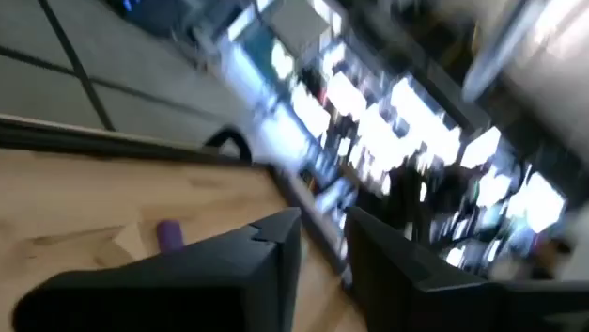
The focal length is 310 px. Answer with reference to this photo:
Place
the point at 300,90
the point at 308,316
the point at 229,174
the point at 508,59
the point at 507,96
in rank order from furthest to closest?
the point at 300,90 → the point at 507,96 → the point at 508,59 → the point at 229,174 → the point at 308,316

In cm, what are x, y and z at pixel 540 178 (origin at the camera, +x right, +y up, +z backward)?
(262.0, -13.1, -320.2)

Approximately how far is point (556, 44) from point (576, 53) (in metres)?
0.162

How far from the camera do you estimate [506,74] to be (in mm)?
3266

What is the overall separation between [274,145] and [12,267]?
142.57 inches

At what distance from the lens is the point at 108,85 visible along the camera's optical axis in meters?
2.132

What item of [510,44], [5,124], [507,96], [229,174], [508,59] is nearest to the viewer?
[5,124]

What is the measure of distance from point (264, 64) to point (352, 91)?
128.0cm

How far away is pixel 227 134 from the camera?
672 millimetres

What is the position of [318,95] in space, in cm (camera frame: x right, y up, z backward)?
(31.7, 91.9, -398.5)

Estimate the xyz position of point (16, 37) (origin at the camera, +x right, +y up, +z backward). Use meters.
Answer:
(-1.585, 0.733, -1.726)

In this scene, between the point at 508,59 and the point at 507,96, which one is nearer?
the point at 508,59

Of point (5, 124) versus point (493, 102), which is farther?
point (493, 102)

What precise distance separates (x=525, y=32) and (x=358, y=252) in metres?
3.351

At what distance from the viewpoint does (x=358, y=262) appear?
87 mm

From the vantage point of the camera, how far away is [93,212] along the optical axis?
0.305m

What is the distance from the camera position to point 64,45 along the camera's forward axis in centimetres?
202.9

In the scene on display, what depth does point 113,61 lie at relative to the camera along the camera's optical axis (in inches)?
94.54

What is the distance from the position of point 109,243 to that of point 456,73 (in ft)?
13.159

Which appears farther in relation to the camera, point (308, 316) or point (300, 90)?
point (300, 90)

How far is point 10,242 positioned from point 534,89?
402.7 cm

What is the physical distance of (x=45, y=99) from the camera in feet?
5.211

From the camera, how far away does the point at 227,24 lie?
4200mm
